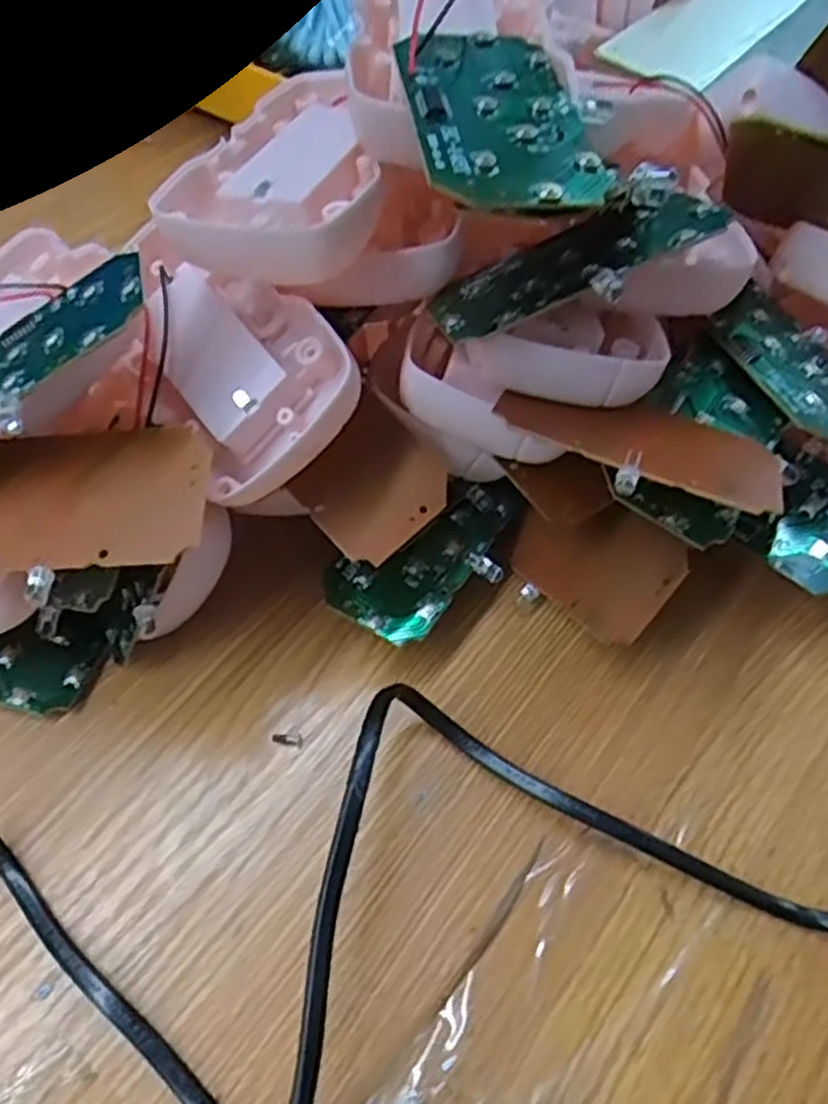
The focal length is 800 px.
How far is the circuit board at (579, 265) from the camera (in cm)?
19.9
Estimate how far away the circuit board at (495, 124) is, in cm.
17.6
